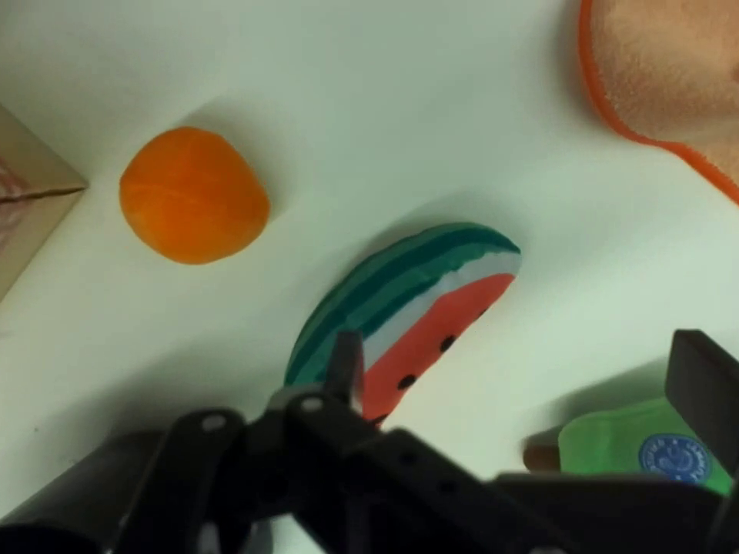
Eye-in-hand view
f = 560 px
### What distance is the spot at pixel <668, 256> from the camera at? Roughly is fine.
approx. 9 in

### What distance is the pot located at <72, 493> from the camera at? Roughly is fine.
approx. 9 in

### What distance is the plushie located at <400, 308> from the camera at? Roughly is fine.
approx. 8 in

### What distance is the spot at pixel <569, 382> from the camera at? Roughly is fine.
approx. 10 in

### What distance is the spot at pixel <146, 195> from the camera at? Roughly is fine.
approx. 9 in

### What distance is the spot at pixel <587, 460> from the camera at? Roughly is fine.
approx. 9 in

